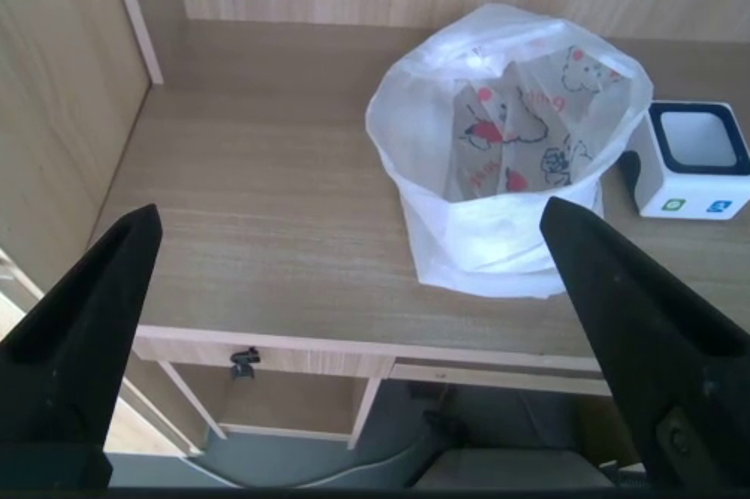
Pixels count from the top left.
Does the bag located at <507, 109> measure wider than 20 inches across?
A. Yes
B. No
B
